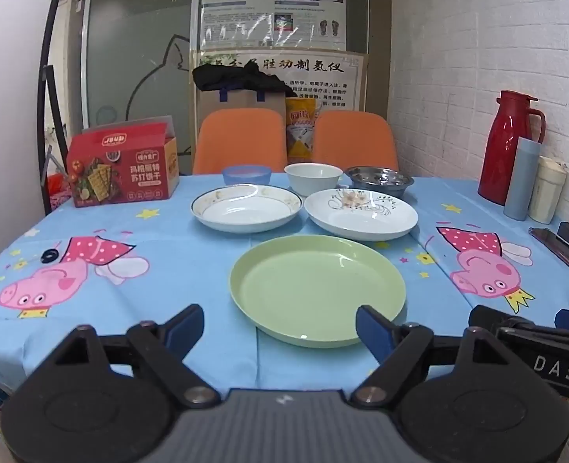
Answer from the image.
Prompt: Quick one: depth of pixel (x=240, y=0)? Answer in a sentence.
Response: In camera coordinates, pixel (x=240, y=0) has a depth of 46.3 in.

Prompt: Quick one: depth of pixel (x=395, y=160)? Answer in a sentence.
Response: In camera coordinates, pixel (x=395, y=160) has a depth of 44.8 in.

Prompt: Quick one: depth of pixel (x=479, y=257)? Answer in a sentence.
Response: In camera coordinates, pixel (x=479, y=257) has a depth of 14.2 in.

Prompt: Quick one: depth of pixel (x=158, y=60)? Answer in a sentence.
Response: In camera coordinates, pixel (x=158, y=60) has a depth of 51.7 in.

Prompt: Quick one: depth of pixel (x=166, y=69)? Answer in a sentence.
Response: In camera coordinates, pixel (x=166, y=69) has a depth of 52.9 in.

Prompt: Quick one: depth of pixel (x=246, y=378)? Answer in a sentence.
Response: In camera coordinates, pixel (x=246, y=378) has a depth of 8.0 in.

